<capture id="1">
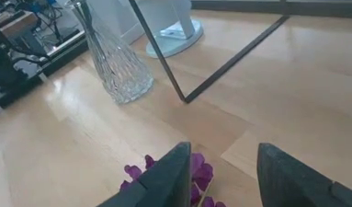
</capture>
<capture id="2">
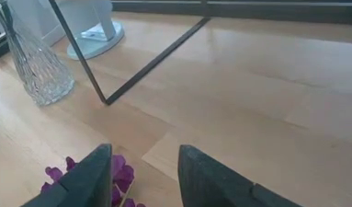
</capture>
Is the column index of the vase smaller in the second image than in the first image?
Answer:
Yes.
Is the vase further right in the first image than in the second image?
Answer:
Yes.
